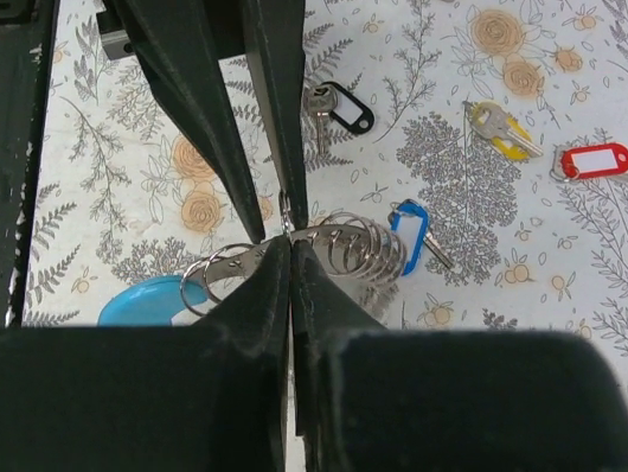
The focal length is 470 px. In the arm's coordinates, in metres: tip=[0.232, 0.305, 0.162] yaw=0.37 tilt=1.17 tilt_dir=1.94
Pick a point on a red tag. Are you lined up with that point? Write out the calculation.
Red tag: pixel (602, 160)
Spot straight below the gripper: (297, 292)
Error right in the picture ≈ 0.209 m
Error up in the picture ≈ 0.086 m
Picture right, in the arm's axes = (cos(yaw), sin(yaw)) = (cos(0.37), sin(0.37)) = (0.932, 0.362)
Picture up, in the arm's axes = (-sin(yaw), cos(yaw)) = (-0.362, 0.932)
Move = error right × picture right + error up × picture up = 0.209 × (0.932, 0.362) + 0.086 × (-0.362, 0.932) = (0.164, 0.156) m
New position = tip + move = (0.232, 0.305) + (0.164, 0.156) = (0.396, 0.461) m
Distance to move = √(0.164² + 0.156²) = 0.226 m
Lined up (within 0.02 m)? 0.226 ≥ 0.02, so no
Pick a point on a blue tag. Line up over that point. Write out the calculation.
Blue tag: pixel (410, 222)
Spot straight below the gripper: (297, 292)
Error right in the picture ≈ 0.074 m
Error up in the picture ≈ 0.044 m
Picture right, in the arm's axes = (cos(yaw), sin(yaw)) = (cos(0.37), sin(0.37)) = (0.932, 0.362)
Picture up, in the arm's axes = (-sin(yaw), cos(yaw)) = (-0.362, 0.932)
Move = error right × picture right + error up × picture up = 0.074 × (0.932, 0.362) + 0.044 × (-0.362, 0.932) = (0.053, 0.068) m
New position = tip + move = (0.232, 0.305) + (0.053, 0.068) = (0.285, 0.373) m
Distance to move = √(0.053² + 0.068²) = 0.086 m
Already lined up (within 0.02 m)? 0.086 ≥ 0.02, so no
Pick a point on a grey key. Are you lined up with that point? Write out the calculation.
Grey key: pixel (320, 99)
Spot straight below the gripper: (297, 292)
Error right in the picture ≈ 0.016 m
Error up in the picture ≈ 0.133 m
Picture right, in the arm's axes = (cos(yaw), sin(yaw)) = (cos(0.37), sin(0.37)) = (0.932, 0.362)
Picture up, in the arm's axes = (-sin(yaw), cos(yaw)) = (-0.362, 0.932)
Move = error right × picture right + error up × picture up = 0.016 × (0.932, 0.362) + 0.133 × (-0.362, 0.932) = (-0.033, 0.130) m
New position = tip + move = (0.232, 0.305) + (-0.033, 0.130) = (0.199, 0.435) m
Distance to move = √((-0.033)² + 0.130²) = 0.134 m
Lined up (within 0.02 m)? 0.134 ≥ 0.02, so no
